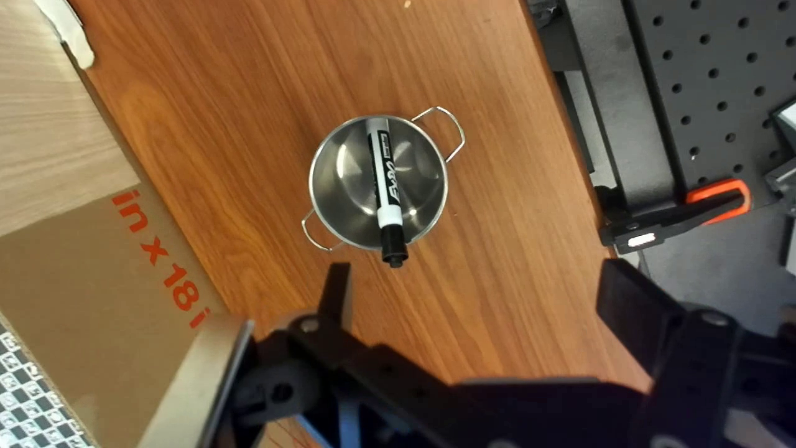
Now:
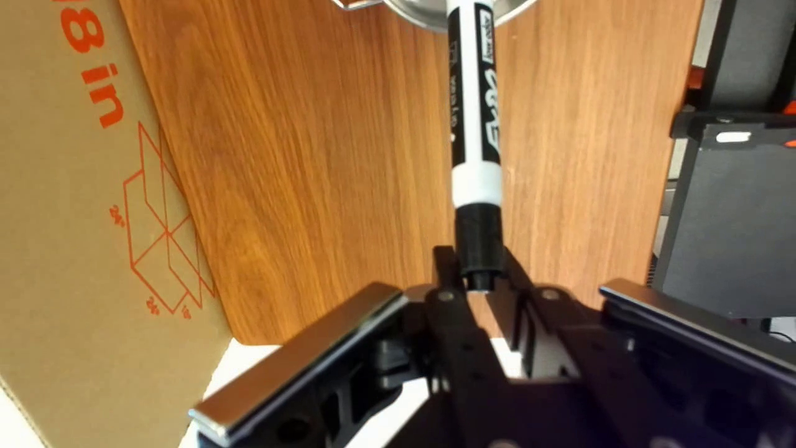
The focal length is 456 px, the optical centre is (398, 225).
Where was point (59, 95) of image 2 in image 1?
[180, 346]
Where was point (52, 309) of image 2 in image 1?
out of view
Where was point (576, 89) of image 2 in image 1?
[514, 235]
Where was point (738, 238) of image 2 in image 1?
[716, 299]
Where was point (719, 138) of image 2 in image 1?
[630, 243]
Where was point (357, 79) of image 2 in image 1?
[361, 271]
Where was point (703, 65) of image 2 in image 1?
[610, 184]
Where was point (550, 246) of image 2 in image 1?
[550, 349]
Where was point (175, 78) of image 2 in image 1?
[246, 303]
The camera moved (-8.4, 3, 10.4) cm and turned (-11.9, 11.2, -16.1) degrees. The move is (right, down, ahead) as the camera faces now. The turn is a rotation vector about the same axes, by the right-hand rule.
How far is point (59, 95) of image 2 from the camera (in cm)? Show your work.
Same point in image 1: (180, 346)
Lens distortion: small
With the camera's turn undone = (180, 346) rotated by (11.9, -11.2, 16.1) degrees = (49, 174)
Shift in y = 174 − 95 = 79 px
Pixels from centre = 174 − 225 = -51 px
Depth = (focal length × move down − pixels from centre × move ahead) ÷ shift = (456 × 3 − (-51) × 10.4) ÷ 79 = (1368 − (-530.4)) ÷ 79 = 1898.4 ÷ 79 = 24.0 cm
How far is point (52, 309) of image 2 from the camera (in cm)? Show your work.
Same point in image 1: out of view, so can't triangulate
Depth ≈ 23.3 cm
